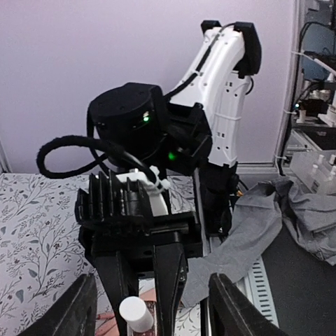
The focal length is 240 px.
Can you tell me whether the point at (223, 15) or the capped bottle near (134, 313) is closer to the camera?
the capped bottle near (134, 313)

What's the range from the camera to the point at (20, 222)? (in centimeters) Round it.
55cm

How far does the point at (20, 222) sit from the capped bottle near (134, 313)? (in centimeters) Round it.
58cm

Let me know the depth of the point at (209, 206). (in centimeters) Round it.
57cm

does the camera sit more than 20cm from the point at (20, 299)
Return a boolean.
true

